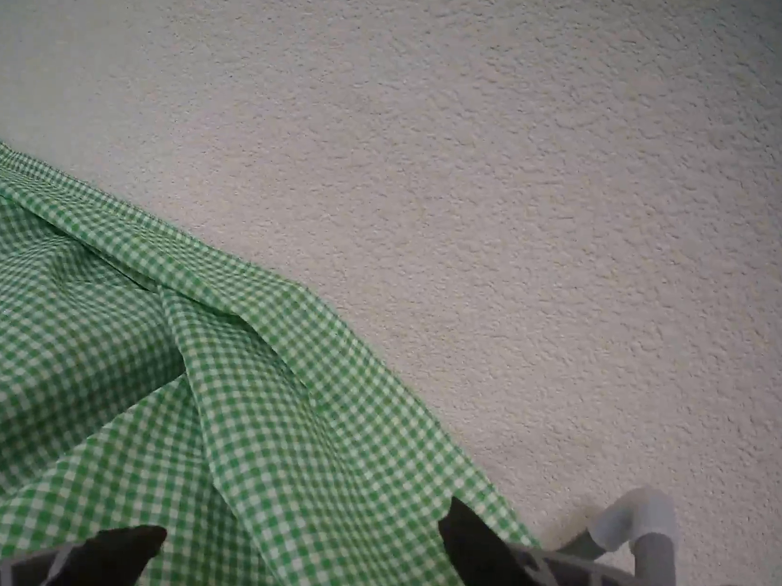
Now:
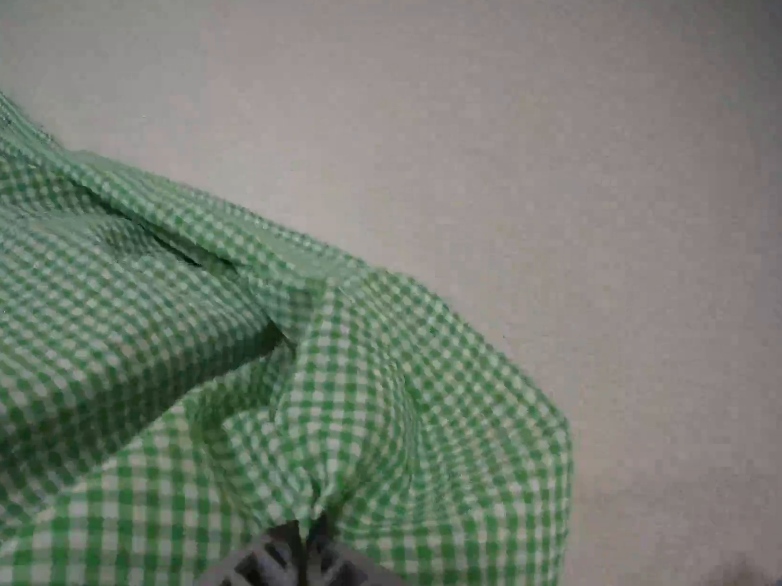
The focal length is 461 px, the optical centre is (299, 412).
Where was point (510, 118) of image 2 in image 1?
[393, 154]
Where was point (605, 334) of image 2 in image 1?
[466, 326]
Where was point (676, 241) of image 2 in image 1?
[519, 255]
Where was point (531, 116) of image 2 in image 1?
[409, 153]
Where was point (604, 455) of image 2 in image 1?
[469, 417]
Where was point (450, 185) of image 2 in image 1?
[347, 206]
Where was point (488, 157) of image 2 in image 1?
[376, 185]
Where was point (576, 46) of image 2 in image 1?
[447, 94]
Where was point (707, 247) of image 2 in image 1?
[544, 260]
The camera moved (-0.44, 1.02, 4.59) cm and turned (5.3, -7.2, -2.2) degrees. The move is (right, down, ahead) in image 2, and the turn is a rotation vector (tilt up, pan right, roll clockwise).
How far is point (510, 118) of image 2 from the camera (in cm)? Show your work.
In image 1: (393, 154)
Lens distortion: too large to triangulate
Depth by eye ~ 14.2 cm
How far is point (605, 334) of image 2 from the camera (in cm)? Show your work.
In image 1: (466, 326)
Lens distortion: too large to triangulate
Depth by eye ~ 14.9 cm
